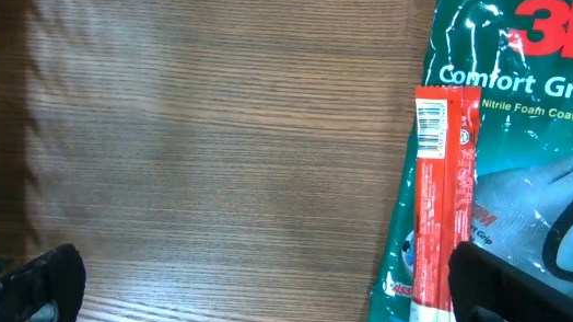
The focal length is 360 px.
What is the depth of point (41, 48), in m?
0.230
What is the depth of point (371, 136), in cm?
21.4
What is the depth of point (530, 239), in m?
0.184
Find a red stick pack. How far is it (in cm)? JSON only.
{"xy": [446, 103], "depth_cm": 19.1}
